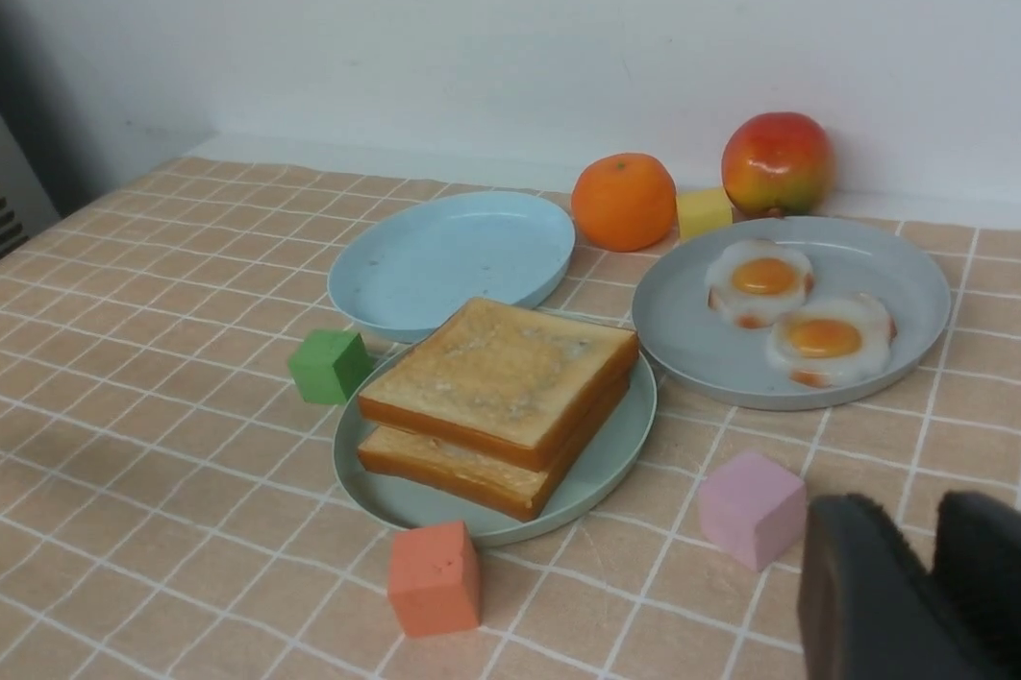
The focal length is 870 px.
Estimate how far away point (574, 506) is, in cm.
43.3
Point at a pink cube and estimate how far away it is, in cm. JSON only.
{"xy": [753, 496], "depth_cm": 39.8}
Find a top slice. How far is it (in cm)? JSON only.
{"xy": [492, 388], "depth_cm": 47.7}
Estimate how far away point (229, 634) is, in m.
0.437
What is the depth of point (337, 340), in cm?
56.8
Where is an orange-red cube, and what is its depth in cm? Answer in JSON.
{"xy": [433, 566], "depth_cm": 40.2}
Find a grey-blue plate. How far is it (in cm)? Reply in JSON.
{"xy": [707, 352], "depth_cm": 53.7}
